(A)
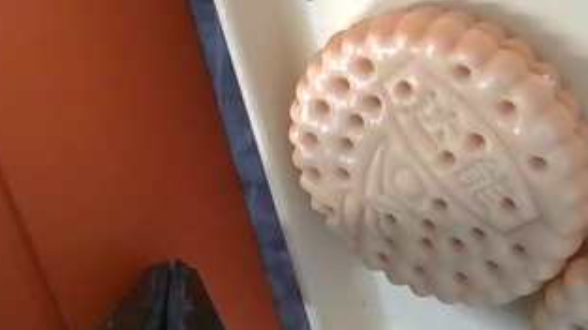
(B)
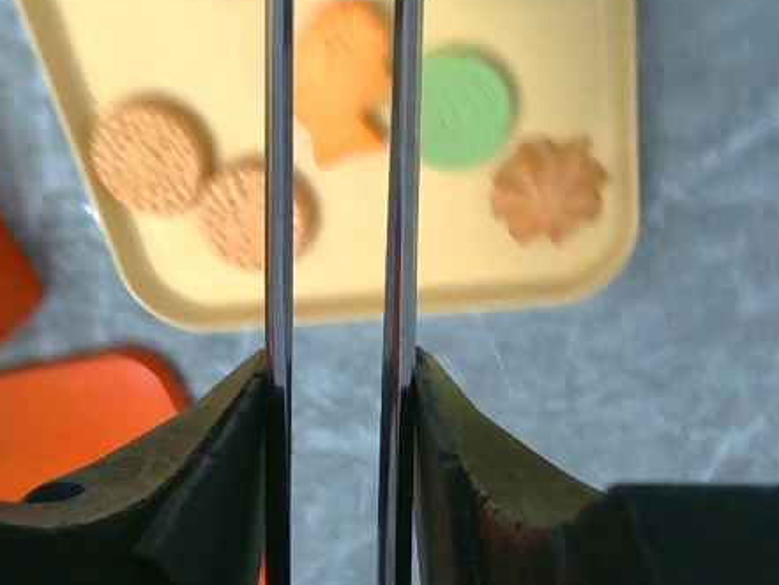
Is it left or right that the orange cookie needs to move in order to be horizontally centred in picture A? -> Left.
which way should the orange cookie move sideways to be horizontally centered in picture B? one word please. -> Right.
